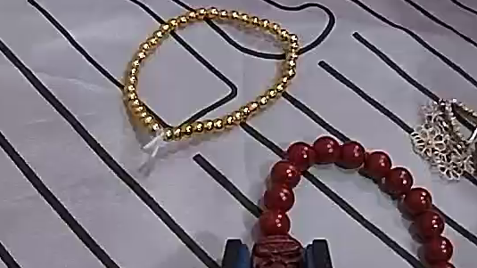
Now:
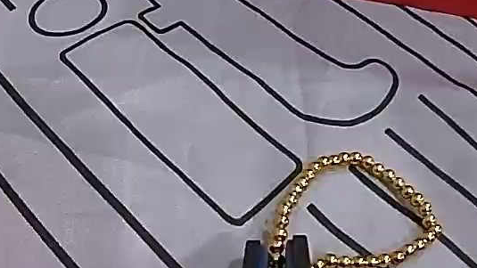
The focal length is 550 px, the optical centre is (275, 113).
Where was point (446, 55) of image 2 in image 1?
[384, 2]
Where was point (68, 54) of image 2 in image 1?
out of view
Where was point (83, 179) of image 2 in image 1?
[41, 97]
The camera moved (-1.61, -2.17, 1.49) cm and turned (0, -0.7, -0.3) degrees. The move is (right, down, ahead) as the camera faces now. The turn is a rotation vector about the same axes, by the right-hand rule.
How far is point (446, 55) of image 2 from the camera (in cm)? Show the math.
Same point in image 1: (384, 2)
Lens distortion: too large to triangulate
Depth by eye ≈ 18.8 cm
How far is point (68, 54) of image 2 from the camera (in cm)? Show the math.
Same point in image 1: out of view, so can't triangulate
Depth by eye ≈ 15.8 cm
